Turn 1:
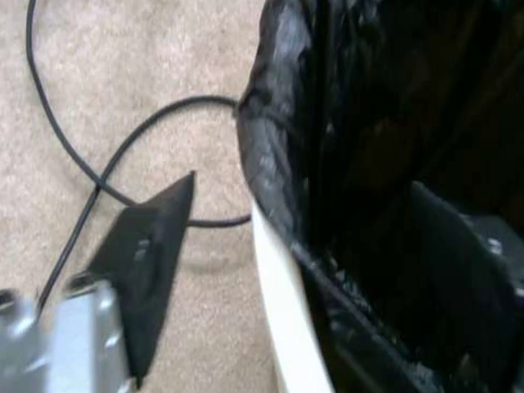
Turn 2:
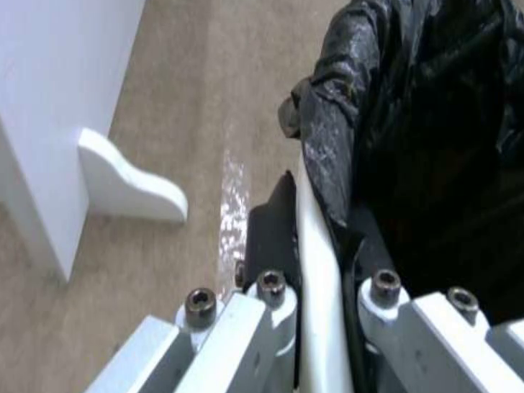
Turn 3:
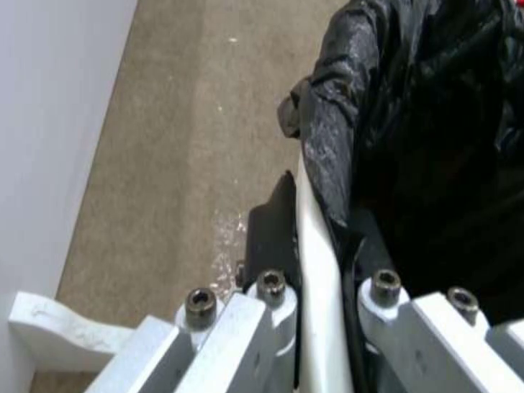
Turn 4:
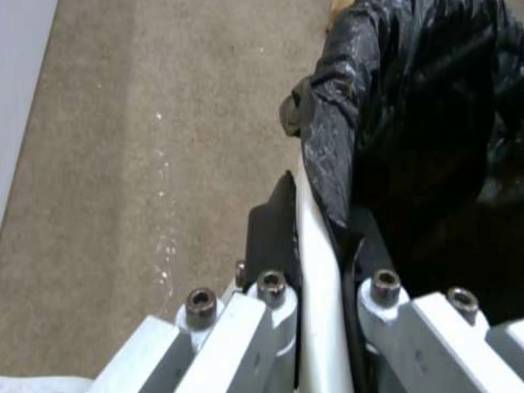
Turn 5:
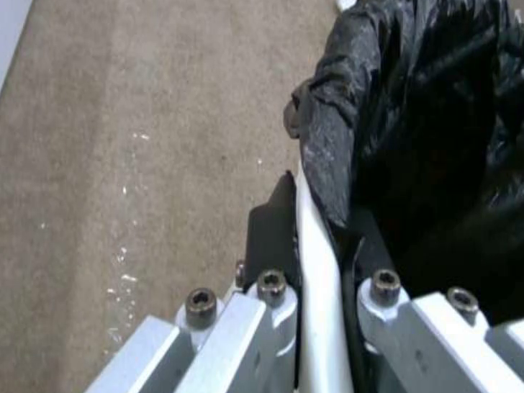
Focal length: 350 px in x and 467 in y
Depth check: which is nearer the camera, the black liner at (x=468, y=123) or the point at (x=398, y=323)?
The point at (x=398, y=323).
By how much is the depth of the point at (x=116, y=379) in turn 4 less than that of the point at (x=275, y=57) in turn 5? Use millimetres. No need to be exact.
668 millimetres.
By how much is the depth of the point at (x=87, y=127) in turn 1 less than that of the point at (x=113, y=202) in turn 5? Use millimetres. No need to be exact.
92 millimetres.
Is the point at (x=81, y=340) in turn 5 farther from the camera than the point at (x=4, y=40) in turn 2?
Yes.
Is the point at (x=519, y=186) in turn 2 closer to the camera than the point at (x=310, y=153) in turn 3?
No.
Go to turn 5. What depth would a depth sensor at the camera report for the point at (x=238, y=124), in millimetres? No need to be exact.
624 millimetres.
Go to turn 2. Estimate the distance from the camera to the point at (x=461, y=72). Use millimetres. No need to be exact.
167 millimetres.
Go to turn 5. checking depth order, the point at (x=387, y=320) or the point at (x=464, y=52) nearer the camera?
The point at (x=387, y=320).
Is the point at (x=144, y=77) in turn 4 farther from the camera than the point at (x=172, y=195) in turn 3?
Yes.
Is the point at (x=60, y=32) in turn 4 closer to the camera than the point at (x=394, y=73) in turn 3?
No.
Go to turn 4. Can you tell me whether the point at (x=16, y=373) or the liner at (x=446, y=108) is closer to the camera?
The liner at (x=446, y=108).
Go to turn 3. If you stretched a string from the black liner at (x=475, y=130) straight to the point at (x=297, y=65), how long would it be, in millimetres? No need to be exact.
599 millimetres.
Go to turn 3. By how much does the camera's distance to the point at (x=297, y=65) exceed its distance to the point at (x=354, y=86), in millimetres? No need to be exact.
627 millimetres.
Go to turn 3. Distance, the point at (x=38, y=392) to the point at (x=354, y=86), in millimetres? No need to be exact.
431 millimetres.
